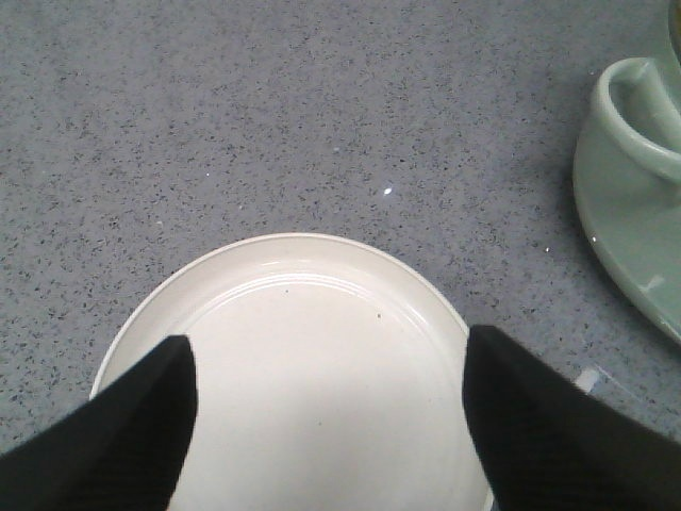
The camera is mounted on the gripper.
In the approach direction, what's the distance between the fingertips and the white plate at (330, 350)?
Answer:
roughly 14.8 centimeters
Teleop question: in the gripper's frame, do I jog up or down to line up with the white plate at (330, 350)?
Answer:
down
